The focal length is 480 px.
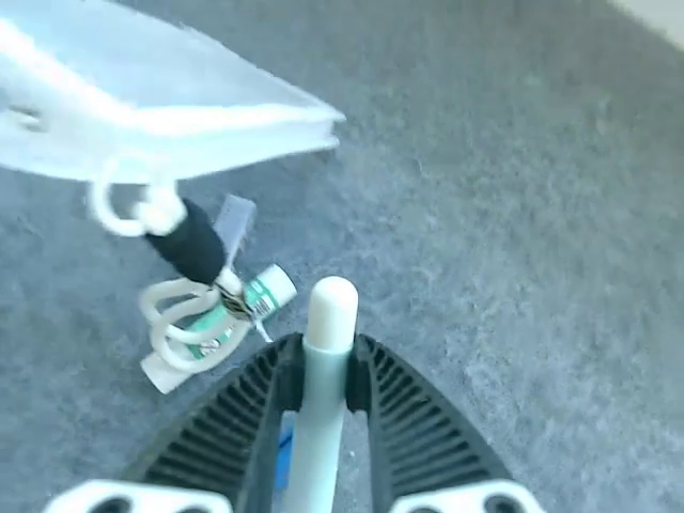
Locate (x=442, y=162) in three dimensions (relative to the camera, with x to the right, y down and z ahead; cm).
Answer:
(5.7, -6.1, 31.2)

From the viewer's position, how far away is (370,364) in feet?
0.375

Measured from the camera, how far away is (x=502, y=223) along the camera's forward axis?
0.983 ft

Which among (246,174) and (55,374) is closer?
(55,374)

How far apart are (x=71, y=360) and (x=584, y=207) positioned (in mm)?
309

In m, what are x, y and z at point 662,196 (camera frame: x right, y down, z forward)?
(0.204, -0.041, 0.322)

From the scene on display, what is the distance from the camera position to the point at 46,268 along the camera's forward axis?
0.848ft

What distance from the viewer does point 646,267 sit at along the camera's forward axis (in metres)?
0.299

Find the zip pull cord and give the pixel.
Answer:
(176, 241)

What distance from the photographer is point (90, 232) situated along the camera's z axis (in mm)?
269

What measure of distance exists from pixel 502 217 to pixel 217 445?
0.826 feet

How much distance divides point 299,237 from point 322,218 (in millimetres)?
18

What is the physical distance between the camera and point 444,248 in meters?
0.288

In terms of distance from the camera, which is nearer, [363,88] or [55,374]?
[55,374]

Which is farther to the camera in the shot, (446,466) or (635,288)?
(635,288)

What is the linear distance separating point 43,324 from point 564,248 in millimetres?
295

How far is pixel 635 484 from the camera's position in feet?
0.806

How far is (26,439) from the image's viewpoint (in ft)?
0.740

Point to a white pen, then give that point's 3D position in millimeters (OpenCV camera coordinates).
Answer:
(326, 321), at (-7, 16, 118)
